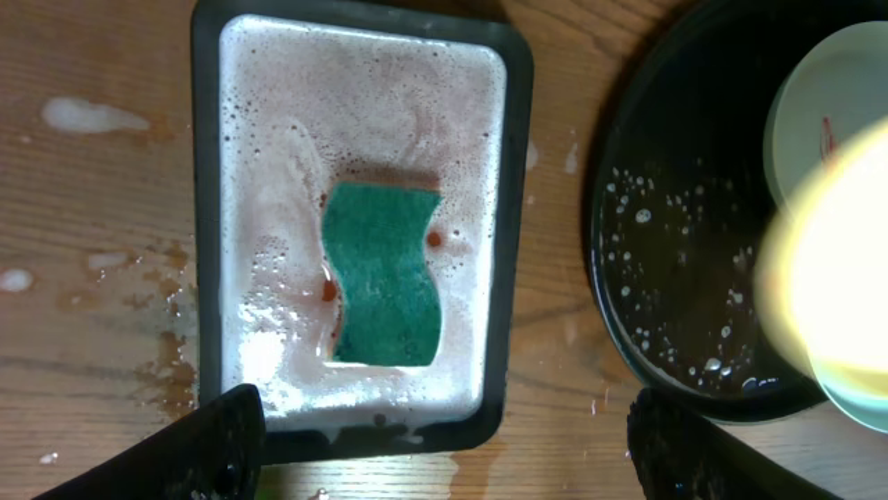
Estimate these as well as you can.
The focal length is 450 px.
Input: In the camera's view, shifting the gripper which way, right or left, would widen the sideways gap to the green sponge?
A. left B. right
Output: B. right
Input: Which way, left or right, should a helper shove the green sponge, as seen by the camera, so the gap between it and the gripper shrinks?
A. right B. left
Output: A. right
